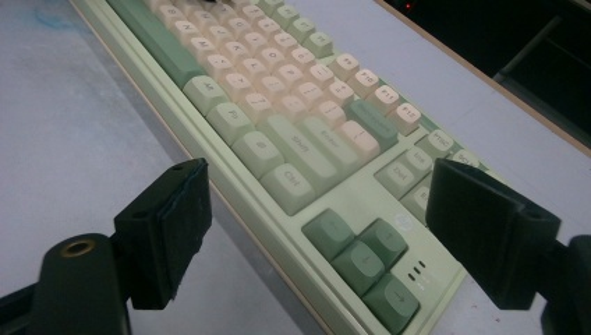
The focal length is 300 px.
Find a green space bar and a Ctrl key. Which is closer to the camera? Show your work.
Green space bar: pixel (174, 59), depth ≈ 17.1 cm
Ctrl key: pixel (283, 182), depth ≈ 14.0 cm
Depths: 14.0 < 17.1
Closer to the camera: Ctrl key
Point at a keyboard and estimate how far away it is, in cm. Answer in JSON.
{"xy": [321, 147], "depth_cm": 16.3}
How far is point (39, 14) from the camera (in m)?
0.20
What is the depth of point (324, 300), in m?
0.12
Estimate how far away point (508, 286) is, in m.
0.07
